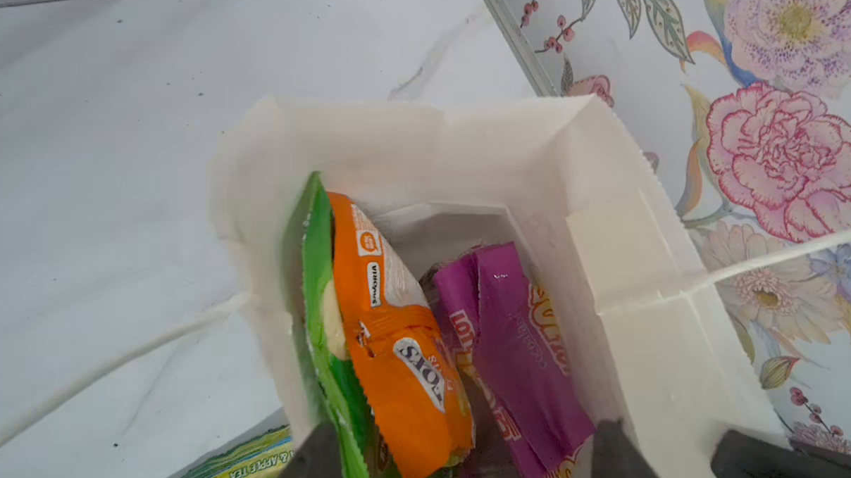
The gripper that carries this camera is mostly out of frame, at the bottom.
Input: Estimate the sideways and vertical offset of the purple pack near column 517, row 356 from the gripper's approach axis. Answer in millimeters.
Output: It's 29 mm right and 130 mm down in the gripper's frame.
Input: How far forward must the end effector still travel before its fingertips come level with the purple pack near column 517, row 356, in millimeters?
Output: Still 150 mm.
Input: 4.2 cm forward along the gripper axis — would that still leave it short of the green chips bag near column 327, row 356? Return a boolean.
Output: True
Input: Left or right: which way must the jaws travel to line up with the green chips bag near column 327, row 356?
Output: Left!
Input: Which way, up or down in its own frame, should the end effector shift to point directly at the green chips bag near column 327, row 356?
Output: Shift down.
